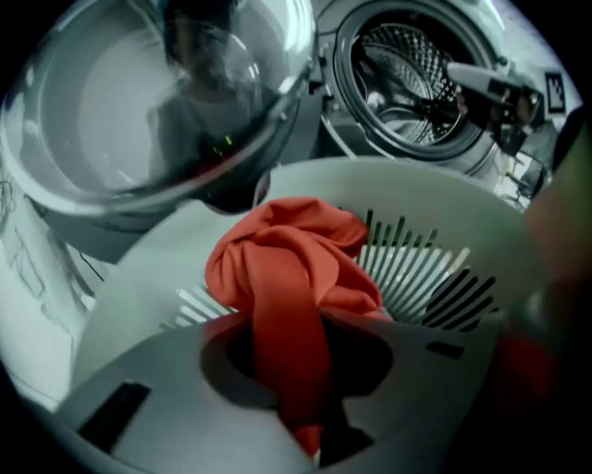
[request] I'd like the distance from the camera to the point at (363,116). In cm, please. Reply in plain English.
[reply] Measured from the camera, the point at (363,116) is 21.9 centimetres away.
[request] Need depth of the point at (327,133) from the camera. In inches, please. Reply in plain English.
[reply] The camera sees the point at (327,133) at a depth of 10.2 inches.
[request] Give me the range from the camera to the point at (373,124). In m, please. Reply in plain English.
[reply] Along the camera's viewing axis, the point at (373,124) is 0.225 metres out.
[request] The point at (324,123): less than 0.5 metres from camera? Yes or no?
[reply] Yes.
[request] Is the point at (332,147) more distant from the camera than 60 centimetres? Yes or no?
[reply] No.
